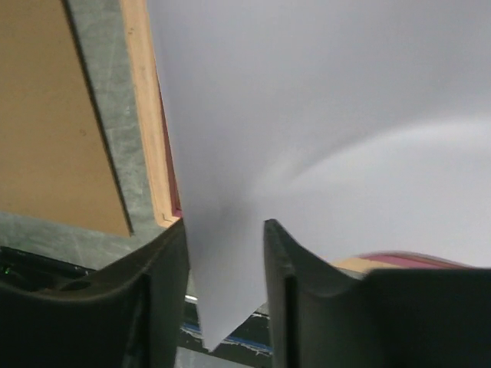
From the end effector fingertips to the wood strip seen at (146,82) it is 9.3 centimetres.
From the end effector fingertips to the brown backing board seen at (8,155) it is 23.2 centimetres.
